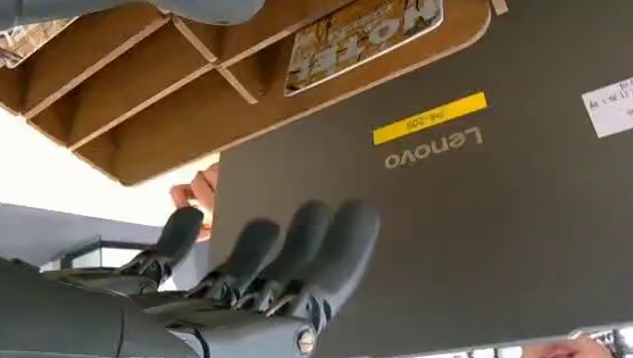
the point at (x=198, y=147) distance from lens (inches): 8.6
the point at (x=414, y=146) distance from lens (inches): 12.1
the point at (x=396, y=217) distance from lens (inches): 11.5
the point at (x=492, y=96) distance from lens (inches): 11.6
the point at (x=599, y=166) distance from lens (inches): 9.7
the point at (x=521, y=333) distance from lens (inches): 8.9
